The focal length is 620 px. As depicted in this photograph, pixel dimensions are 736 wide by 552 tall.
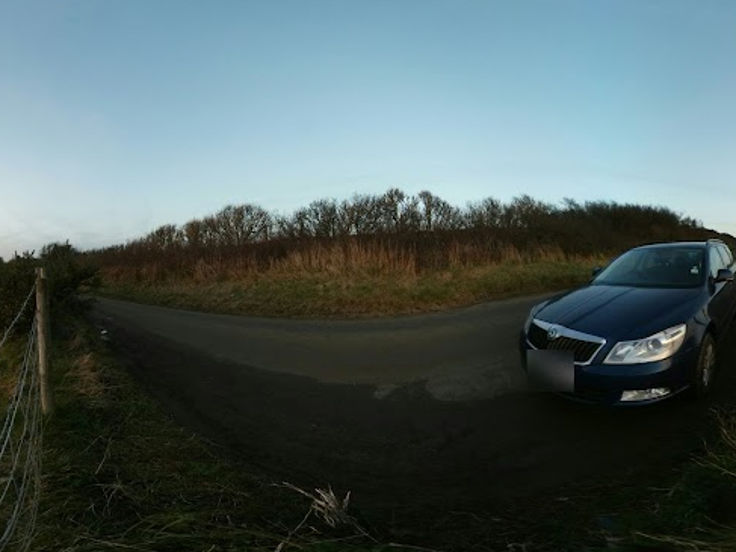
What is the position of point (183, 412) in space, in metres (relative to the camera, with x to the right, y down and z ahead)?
(-1.96, 1.45, 6.36)

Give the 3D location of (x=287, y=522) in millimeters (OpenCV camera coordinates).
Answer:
(-549, 1626, 4121)

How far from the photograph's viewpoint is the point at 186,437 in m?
5.54

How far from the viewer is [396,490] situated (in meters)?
4.84

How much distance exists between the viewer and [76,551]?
11.7ft

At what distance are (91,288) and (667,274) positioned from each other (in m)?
8.37

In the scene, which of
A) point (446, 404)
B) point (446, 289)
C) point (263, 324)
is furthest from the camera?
point (446, 289)

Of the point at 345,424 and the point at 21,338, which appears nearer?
the point at 345,424

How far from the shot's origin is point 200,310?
43.8ft

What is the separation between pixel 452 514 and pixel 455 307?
8099 mm

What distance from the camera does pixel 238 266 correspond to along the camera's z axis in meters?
17.0

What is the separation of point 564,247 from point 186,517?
42.8 feet

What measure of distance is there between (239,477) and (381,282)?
912 centimetres

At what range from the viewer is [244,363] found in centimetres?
826

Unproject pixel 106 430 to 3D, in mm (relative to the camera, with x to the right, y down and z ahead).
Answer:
(-2458, 1466, 5505)

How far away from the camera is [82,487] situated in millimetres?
4512

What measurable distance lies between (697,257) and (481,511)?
4.99 meters

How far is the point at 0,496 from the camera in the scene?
169 inches

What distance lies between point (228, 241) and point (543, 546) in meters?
17.6

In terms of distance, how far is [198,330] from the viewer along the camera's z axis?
1063 centimetres

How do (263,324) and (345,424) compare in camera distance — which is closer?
(345,424)

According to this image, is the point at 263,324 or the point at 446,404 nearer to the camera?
the point at 446,404

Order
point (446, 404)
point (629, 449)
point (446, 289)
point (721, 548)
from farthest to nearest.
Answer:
point (446, 289) > point (446, 404) > point (629, 449) > point (721, 548)
